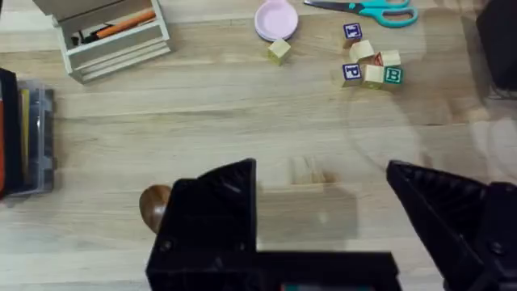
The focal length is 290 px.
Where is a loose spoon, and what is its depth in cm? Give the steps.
Location: (154, 204)
Endpoints: (145, 224), (159, 184)
Size in the image = sqrt((159 - 145)**2 + (224 - 184)**2) = 42 px
True size ~ 6.5 cm
Depth = focal length * true size / size in the image = 290 * 6.5 / 42 = 44.9 cm
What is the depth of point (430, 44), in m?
0.541
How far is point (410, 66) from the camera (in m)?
0.531
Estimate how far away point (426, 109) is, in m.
0.511
